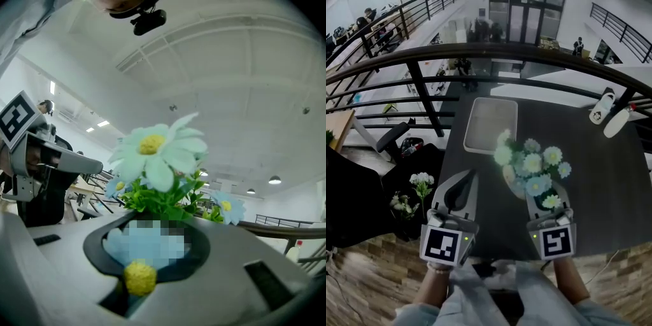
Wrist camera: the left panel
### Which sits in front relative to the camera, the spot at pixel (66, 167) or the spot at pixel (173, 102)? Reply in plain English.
The spot at pixel (66, 167) is in front.

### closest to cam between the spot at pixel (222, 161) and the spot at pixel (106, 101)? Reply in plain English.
Should be the spot at pixel (106, 101).

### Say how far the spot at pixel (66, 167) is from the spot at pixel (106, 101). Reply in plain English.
Approximately 2.48 meters.

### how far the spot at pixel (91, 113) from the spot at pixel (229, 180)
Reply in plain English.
Close to 8.15 meters.

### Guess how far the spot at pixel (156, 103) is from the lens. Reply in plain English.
Roughly 2.89 meters from the viewpoint.

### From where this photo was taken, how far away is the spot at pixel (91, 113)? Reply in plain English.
It's roughly 2.95 meters from the lens.

